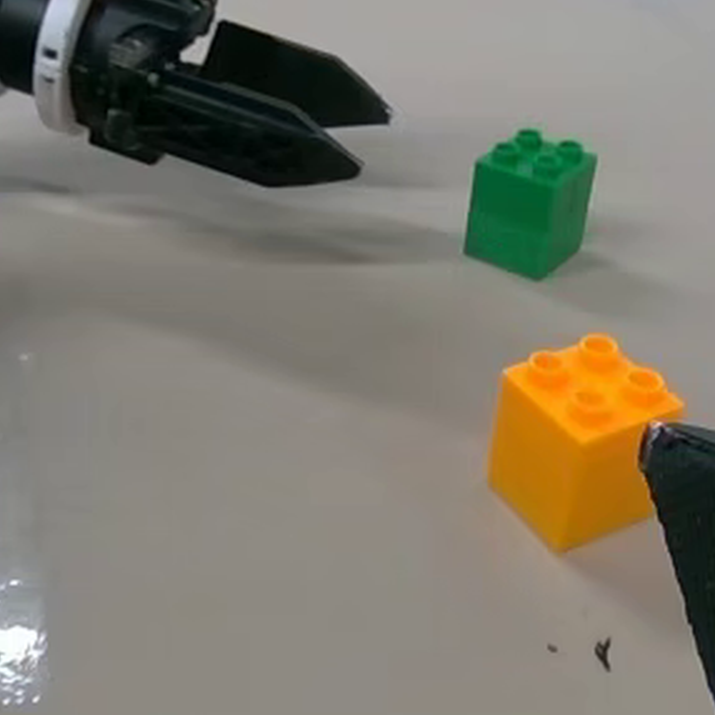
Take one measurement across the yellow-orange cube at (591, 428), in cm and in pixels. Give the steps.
Actual span ≈ 4.8 cm
Edges: (511, 509), (651, 369)
Span in the image = sqrt((651 - 511)^2 + (509 - 369)^2) = 198 px
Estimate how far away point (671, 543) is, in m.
0.10
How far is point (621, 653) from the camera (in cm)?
21.3
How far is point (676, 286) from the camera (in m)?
0.34
